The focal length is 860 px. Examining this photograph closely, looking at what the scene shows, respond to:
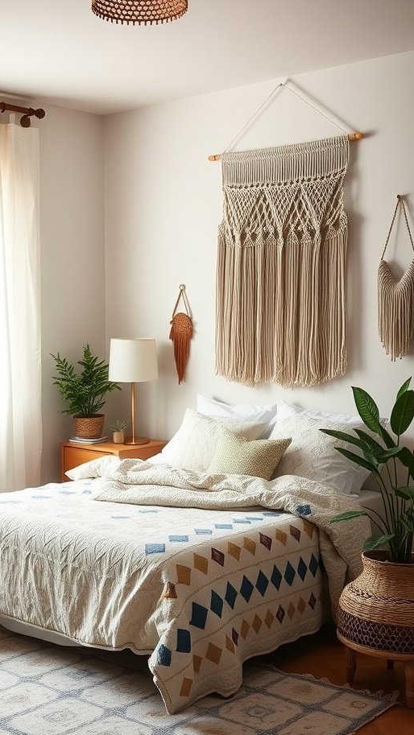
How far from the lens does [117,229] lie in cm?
566

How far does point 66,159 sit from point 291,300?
1842 millimetres

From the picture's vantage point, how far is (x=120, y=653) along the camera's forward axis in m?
3.54

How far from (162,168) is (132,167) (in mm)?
272

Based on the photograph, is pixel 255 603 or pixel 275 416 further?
pixel 275 416

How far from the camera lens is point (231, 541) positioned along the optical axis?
3276 mm

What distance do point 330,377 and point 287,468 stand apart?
1.98 feet

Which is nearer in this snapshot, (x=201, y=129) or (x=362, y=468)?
(x=362, y=468)

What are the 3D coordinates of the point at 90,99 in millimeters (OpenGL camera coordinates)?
(-705, 1625, -5178)

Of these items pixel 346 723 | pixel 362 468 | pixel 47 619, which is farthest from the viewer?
pixel 362 468

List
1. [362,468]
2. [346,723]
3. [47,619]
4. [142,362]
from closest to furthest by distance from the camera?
1. [346,723]
2. [47,619]
3. [362,468]
4. [142,362]

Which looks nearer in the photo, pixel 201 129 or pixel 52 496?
pixel 52 496

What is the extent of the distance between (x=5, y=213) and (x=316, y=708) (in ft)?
10.8

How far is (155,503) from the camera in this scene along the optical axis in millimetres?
3813

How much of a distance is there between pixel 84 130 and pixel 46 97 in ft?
1.46

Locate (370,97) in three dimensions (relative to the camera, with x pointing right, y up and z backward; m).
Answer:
(0.83, 1.38, -4.39)

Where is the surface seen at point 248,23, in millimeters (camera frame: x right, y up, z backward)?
(182, 1512, -3764)

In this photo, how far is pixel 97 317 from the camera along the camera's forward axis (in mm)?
5711

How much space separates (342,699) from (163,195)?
331cm

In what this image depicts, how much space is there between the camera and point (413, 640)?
10.0 ft

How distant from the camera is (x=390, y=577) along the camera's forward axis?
3119 millimetres

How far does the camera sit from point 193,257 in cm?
523

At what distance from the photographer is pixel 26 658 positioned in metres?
3.50
